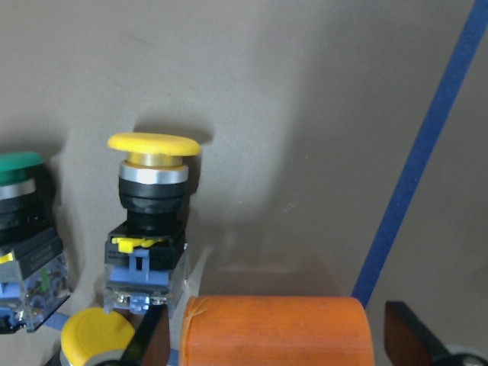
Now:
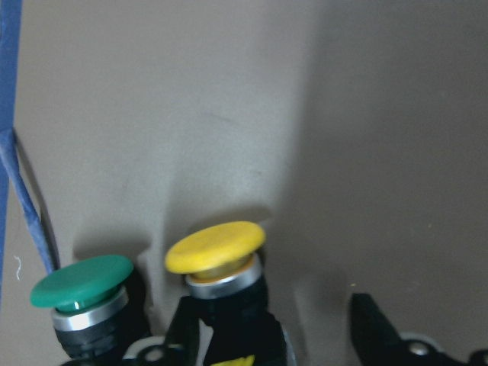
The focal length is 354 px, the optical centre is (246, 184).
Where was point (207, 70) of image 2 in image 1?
out of view
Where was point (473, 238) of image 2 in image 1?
[340, 170]
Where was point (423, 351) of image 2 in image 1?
on the gripper
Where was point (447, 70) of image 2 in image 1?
[332, 25]
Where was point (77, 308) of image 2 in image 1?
out of view
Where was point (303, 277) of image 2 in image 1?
[197, 191]
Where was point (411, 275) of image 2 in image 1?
[287, 198]
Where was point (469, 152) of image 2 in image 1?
[342, 97]
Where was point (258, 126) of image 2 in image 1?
[171, 51]
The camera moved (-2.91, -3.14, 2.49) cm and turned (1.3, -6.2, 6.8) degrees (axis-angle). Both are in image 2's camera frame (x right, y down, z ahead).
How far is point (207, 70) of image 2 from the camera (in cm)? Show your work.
Match in image 1: out of view, so can't triangulate
Estimated depth ~ 14.4 cm
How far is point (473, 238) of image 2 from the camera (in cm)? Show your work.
Match in image 1: (340, 170)
Lens distortion: small
Corrected for the turn = (340, 170) rotated by (-1.3, 6.2, -6.8) degrees = (380, 164)
Shift in x = 380 - 473 = -93 px
Pixels from centre = 380 - 246 = 134 px
Depth = (focal length * move right - pixels from centre * move ahead) / shift = (354 * (-2.91) - 134 * 2.49) / (-93) = (-1030.14 - 333.66) / (-93) = -1363.8 / (-93) = 14.7 cm
